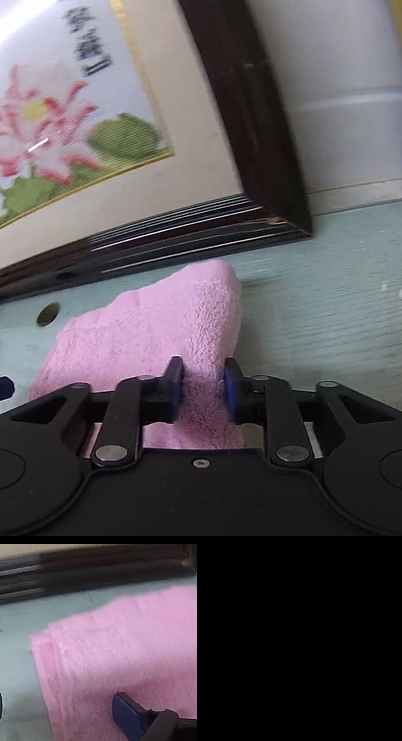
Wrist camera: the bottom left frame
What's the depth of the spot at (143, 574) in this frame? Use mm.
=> 281 mm
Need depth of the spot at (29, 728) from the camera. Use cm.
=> 17.1 cm
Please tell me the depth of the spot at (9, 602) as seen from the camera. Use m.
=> 0.256 m
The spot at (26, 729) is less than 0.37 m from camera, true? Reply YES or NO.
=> YES
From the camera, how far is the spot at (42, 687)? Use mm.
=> 184 mm
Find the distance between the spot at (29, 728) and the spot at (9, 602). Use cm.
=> 14.1 cm
